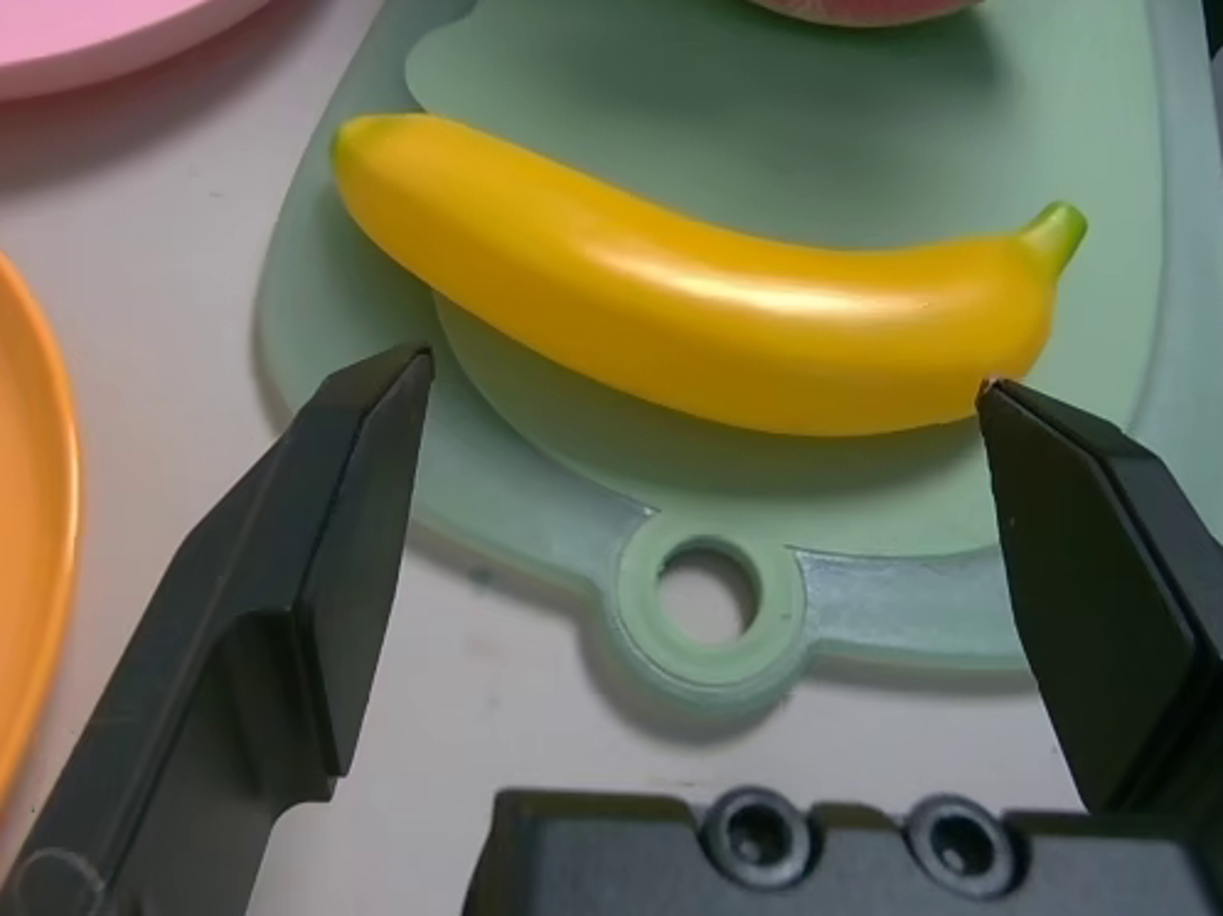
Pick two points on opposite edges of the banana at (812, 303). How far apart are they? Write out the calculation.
Physical span ≈ 14.0 cm
Endpoints: (375, 243), (1050, 337)
Span in the image = √((1050 - 375)² + (337 - 243)²) = 682 px
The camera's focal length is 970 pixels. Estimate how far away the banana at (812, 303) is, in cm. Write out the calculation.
Depth = focal length · physical span / span in the image = 970 · 14.0 / 682 = 19.9 cm
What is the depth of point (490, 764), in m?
0.17
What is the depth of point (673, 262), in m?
0.19
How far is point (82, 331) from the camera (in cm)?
20.5
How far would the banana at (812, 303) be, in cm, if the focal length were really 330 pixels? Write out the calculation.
Depth = focal length · physical span / span in the image = 330 · 14.0 / 682 = 6.8 cm
